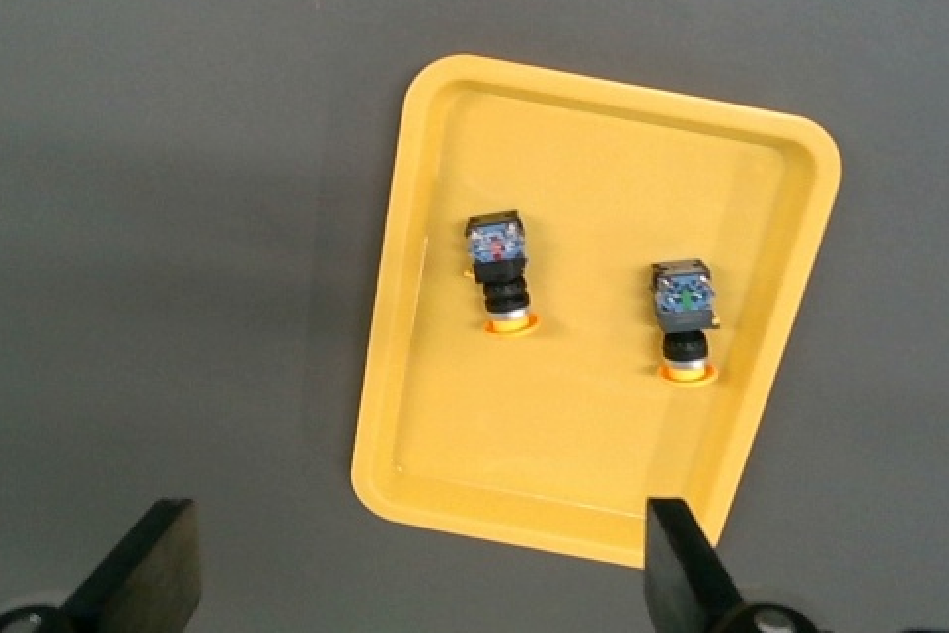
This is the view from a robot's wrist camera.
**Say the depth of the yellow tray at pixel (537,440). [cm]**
55.5 cm

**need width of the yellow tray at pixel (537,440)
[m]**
0.262 m

